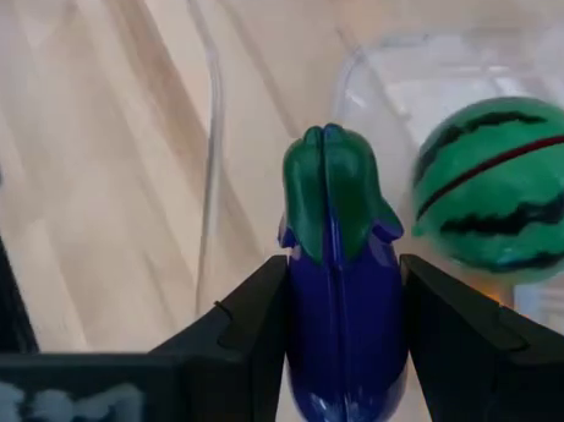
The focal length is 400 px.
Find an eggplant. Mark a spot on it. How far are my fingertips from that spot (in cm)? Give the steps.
Where the fingertips would meet: at (343, 271), depth ≈ 10.9 cm
Eggplant: at (333, 269), depth ≈ 8.0 cm
Forward = object depth − fingertip depth = 8.0 − 10.9 = -2.9 cm
Right of the fingertips ≈ -0.5 cm
Down from the fingertips ≈ -0.5 cm
Total distance = √(forward² + right² + down²) = √((-2.9)² + (-0.5)² + (-0.5)²) = 3.0 cm
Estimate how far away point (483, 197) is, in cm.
11.0
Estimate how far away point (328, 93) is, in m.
0.191
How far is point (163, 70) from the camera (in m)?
0.226
